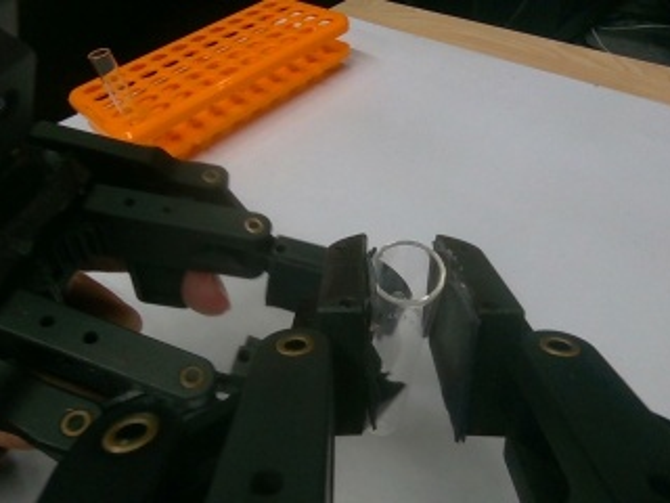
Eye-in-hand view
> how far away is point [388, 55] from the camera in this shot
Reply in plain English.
46.5 centimetres, roughly.
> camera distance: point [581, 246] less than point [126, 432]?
no
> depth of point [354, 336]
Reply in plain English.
I'd estimate 7.7 centimetres.
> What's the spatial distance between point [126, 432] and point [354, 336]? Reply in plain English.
I'd say 3.6 centimetres.
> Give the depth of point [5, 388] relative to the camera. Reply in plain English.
Somewhere near 9.4 centimetres.
